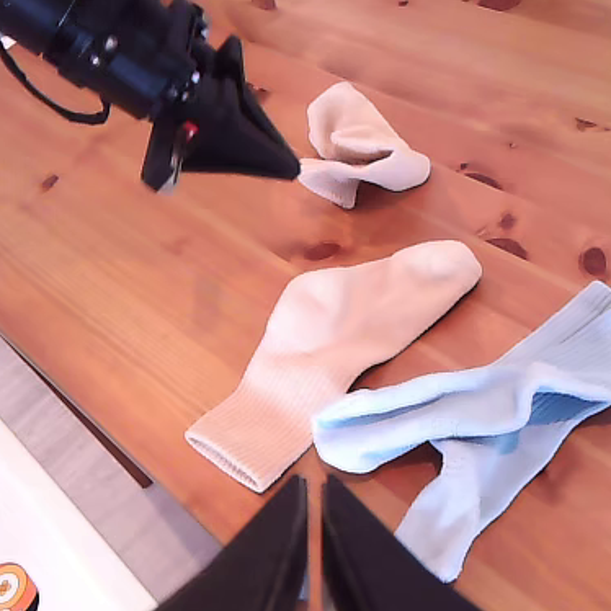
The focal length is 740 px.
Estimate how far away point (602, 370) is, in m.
0.429
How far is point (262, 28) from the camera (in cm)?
74.1
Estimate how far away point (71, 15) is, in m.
0.360
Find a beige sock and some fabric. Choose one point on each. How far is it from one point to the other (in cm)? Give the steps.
Beige sock: at (343, 319), depth: about 48.8 cm
Fabric: at (499, 417), depth: about 38.9 cm
Difference in the image plane: about 9.4 cm
Depth difference = 48.8 - 38.9 = 9.9 cm
Distance = sqrt(difference in the image plane^2 + depth difference^2) = sqrt(9.4^2 + 9.9^2) = 13.7 cm
